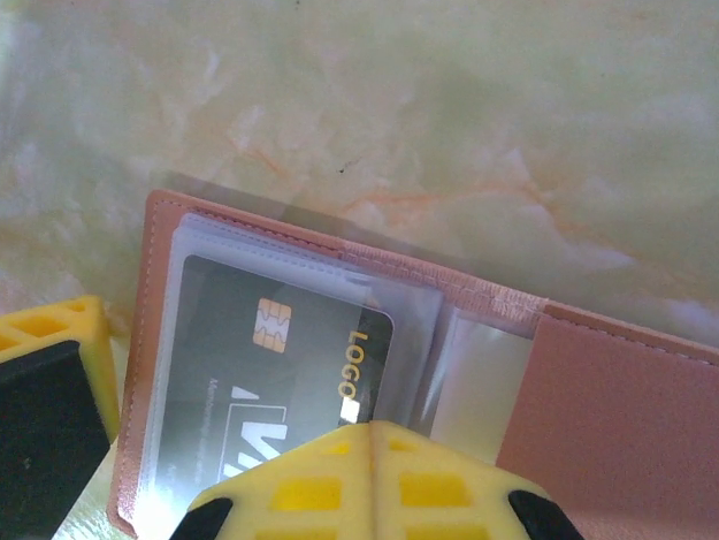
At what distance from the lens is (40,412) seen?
95 mm

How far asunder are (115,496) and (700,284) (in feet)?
0.550

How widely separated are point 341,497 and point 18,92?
0.169 m

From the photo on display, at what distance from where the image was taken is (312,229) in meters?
0.108

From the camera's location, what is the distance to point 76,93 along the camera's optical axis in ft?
0.454

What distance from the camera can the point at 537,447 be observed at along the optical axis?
0.086 meters

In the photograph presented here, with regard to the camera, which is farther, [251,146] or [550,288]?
[251,146]

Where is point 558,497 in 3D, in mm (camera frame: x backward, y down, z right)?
(-86, 44, 38)

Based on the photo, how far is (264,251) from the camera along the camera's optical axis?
0.105 meters

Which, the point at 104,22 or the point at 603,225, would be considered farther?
the point at 104,22

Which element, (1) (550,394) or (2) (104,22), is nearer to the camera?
(1) (550,394)

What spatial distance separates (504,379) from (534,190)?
1.49 inches

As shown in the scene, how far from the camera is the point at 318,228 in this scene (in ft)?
0.351

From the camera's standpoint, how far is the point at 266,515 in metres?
0.060

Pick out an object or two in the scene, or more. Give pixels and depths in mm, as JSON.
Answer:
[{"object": "card holder", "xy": [611, 395], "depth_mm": 80}, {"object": "credit card", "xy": [277, 360], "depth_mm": 104}]

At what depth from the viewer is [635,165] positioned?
0.080m

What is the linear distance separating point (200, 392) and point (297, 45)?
0.289 feet

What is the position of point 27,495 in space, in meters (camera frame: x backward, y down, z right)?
(-0.097, 0.049, -0.072)
